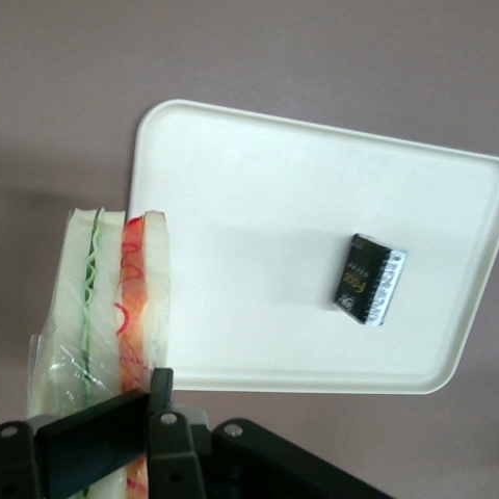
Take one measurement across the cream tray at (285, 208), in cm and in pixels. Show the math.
True span ~ 27.1 cm
Edges: (286, 391), (334, 128)
Apparent span = sqrt((334 - 286)**2 + (391 - 128)**2) = 267 px
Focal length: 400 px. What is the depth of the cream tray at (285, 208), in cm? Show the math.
Depth = focal length * true span / apparent span = 400 * 27.1 / 267 = 40.6 cm
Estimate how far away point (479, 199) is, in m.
0.410
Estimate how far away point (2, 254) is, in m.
0.345
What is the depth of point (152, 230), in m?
0.181
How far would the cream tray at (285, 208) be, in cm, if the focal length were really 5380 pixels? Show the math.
Depth = focal length * true span / apparent span = 5380 * 27.1 / 267 = 546.1 cm
